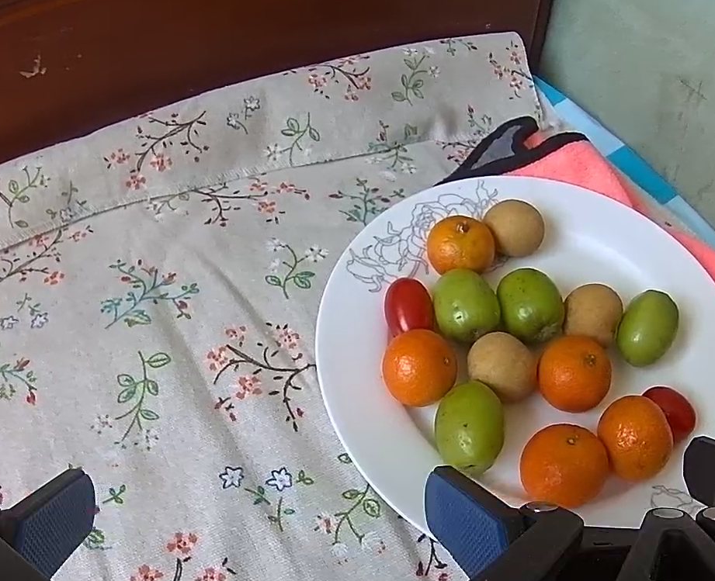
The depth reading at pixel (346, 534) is 20cm.
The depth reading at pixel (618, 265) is 28cm.
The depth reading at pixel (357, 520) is 20cm.
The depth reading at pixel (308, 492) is 21cm.
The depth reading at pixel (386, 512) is 20cm.
